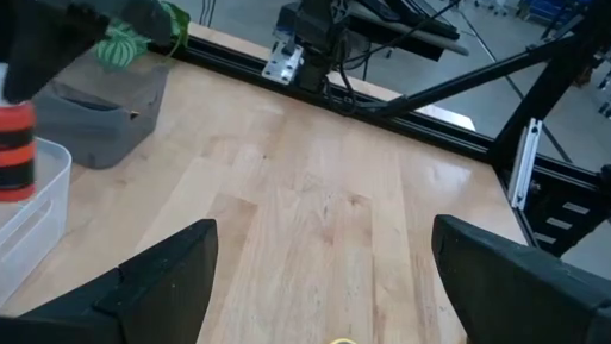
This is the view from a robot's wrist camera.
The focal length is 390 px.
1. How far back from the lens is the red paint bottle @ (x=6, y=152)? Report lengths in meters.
That's 0.257m.
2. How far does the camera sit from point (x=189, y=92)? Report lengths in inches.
I'd estimate 23.1in.
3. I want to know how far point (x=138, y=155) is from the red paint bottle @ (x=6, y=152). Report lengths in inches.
They're about 7.6in apart.
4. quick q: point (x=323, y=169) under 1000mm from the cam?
Yes.
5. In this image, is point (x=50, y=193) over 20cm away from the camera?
Yes.
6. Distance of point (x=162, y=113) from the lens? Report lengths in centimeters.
I'd say 52.6cm.
